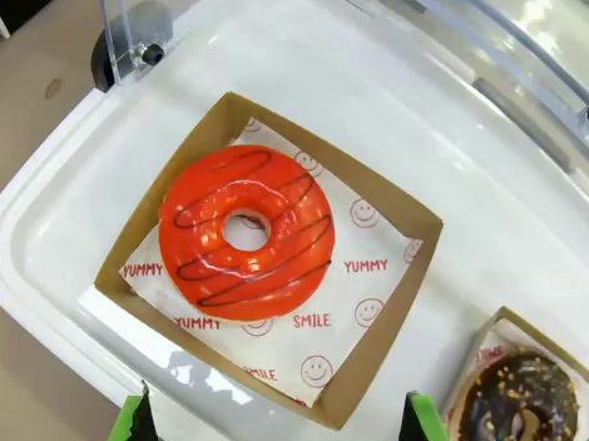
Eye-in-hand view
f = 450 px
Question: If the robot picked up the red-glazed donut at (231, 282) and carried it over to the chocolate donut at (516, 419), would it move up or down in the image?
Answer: down

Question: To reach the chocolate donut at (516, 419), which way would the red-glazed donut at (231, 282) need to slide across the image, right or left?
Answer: right

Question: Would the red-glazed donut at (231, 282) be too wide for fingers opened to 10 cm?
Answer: nope

